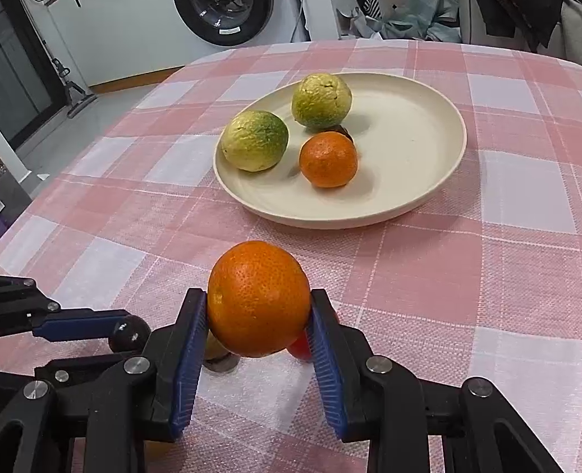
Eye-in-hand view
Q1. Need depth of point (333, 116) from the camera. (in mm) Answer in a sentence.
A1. From the lens, point (333, 116) is about 275 mm away.

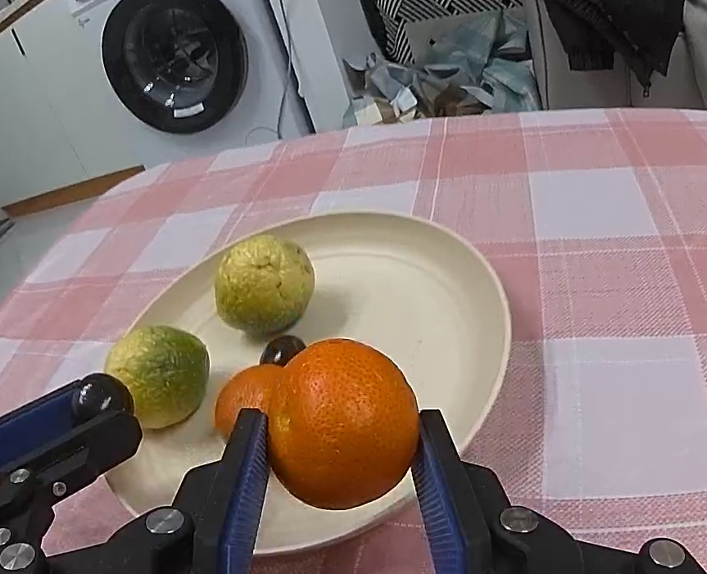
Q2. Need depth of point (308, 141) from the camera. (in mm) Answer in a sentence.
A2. From the lens, point (308, 141) is about 482 mm away.

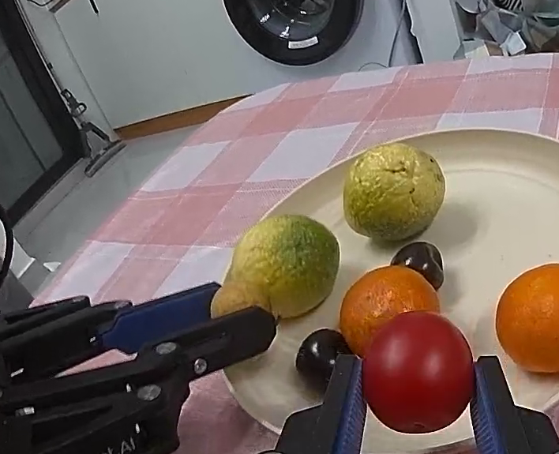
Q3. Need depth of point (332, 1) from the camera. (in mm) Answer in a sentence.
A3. From the lens, point (332, 1) is about 1542 mm away.

